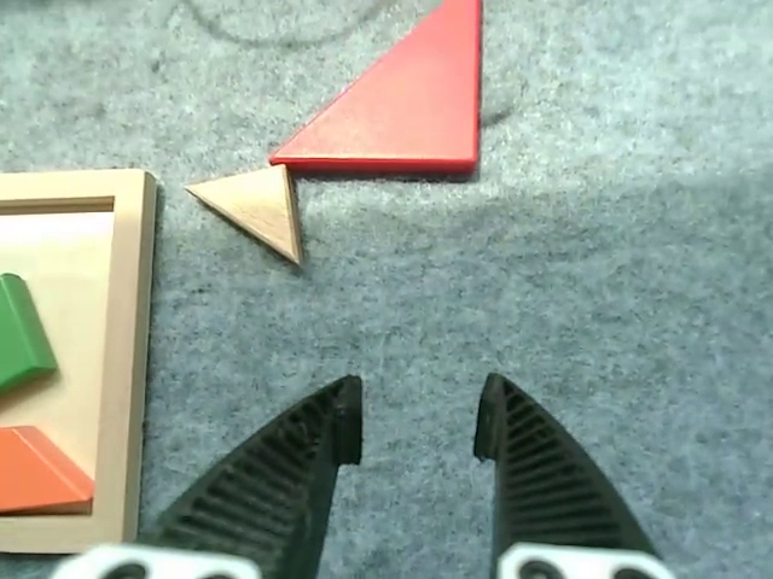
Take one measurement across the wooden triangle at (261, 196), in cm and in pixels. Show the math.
Real span ~ 2.4 cm
Edge pixels: (241, 227), (283, 165)
Apparent span = sqrt((283 - 241)**2 + (227 - 165)**2) = 75 px
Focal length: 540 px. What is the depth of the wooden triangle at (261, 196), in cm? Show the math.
Distance = focal length * real span / apparent span = 540 * 2.4 / 75 = 17.3 cm
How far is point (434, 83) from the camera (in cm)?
18.0
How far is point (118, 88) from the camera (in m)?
0.199
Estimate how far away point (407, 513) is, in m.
0.165
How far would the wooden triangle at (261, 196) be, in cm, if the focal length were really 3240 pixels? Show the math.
Distance = focal length * real span / apparent span = 3240 * 2.4 / 75 = 103.7 cm
